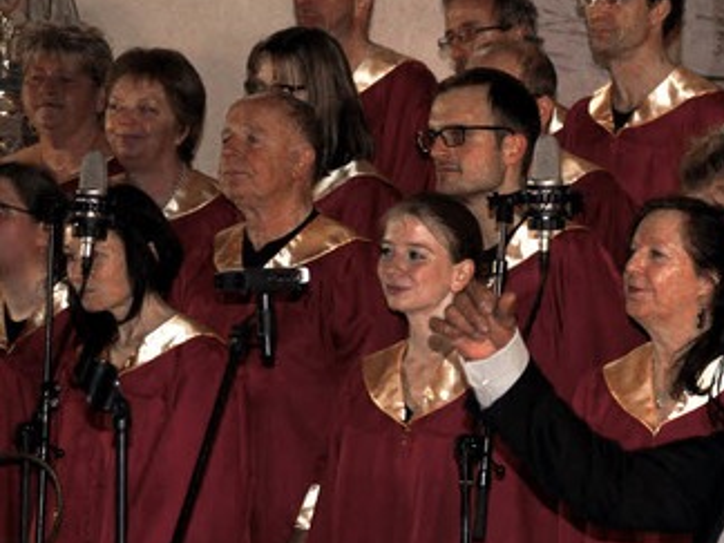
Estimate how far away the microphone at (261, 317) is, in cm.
511.3
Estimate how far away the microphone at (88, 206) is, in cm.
582.8
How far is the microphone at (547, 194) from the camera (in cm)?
502.7
